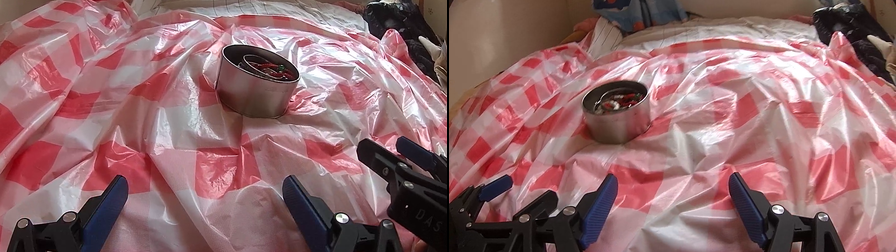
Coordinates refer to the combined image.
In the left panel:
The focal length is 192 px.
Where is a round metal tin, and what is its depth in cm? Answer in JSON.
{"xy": [257, 84], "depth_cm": 18.4}
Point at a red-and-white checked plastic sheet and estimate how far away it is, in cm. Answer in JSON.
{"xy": [87, 107], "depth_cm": 20.7}
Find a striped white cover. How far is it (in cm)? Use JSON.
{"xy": [268, 6], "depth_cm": 67.1}
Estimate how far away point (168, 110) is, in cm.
19.7
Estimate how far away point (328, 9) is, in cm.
71.0
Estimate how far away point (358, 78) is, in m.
0.24
